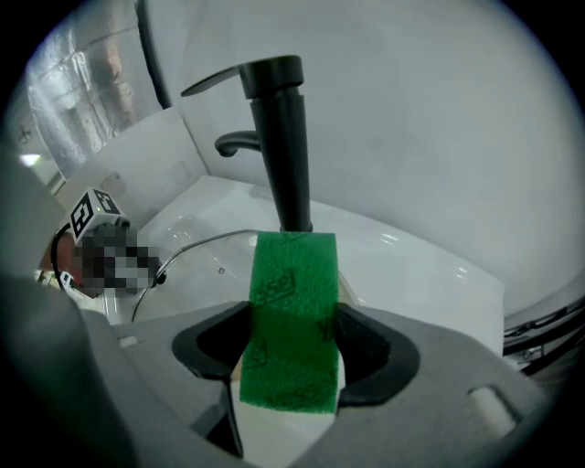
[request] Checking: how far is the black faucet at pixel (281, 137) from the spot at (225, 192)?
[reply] roughly 0.242 m
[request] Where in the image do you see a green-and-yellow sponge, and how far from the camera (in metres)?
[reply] (293, 311), 0.100 m
